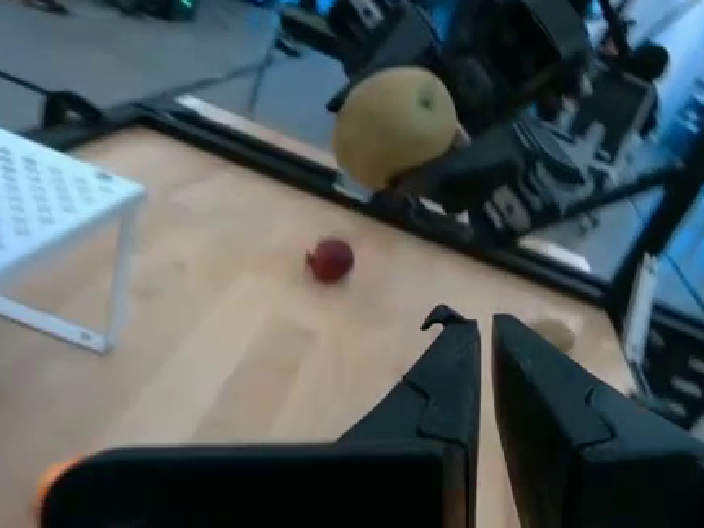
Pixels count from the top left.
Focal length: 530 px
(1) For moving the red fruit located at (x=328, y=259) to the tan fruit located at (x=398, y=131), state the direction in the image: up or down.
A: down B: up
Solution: B: up
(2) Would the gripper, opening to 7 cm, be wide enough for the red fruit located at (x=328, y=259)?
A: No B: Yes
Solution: B: Yes
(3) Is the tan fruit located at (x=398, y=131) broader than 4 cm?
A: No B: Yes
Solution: B: Yes
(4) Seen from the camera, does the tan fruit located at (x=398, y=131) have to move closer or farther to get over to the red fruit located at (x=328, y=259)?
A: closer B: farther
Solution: B: farther
